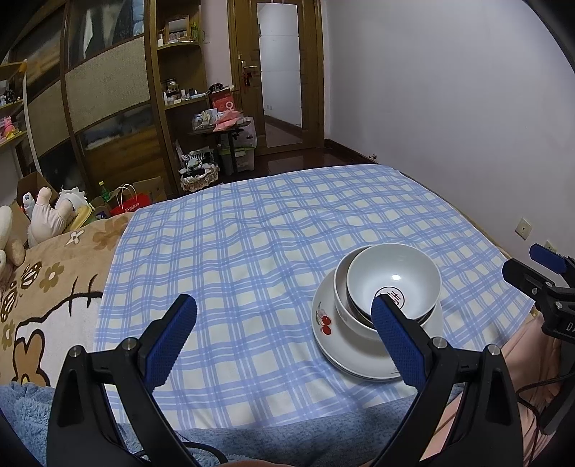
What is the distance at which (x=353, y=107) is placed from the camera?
1708mm

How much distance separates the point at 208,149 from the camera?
156.2 cm

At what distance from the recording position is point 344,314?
0.23 m

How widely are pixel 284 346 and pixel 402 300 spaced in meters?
0.16

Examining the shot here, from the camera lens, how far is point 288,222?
459mm

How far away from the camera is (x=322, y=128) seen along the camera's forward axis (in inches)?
85.29

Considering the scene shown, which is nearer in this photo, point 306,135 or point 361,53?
point 361,53

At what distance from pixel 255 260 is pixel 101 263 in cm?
38.4

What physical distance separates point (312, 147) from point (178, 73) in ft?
5.18

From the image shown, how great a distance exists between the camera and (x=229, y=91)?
4.995 ft

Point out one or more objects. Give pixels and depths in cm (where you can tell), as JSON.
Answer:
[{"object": "blue checked cloth", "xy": [252, 259], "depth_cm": 38.3}, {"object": "larger white bowl", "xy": [343, 309], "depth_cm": 22.3}, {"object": "red emblem", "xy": [395, 296]}, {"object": "brown cartoon blanket", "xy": [47, 273]}, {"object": "door", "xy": [280, 72], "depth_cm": 173.6}]

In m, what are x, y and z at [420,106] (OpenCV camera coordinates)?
(0.887, -0.832, 1.068)

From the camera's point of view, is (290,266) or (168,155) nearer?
(290,266)

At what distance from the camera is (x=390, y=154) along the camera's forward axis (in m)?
1.50

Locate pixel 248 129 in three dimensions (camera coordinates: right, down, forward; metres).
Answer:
(-0.274, -0.800, 1.555)

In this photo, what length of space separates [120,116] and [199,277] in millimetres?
1508

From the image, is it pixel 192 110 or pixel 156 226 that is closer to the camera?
pixel 156 226

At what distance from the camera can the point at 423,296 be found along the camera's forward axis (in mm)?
218
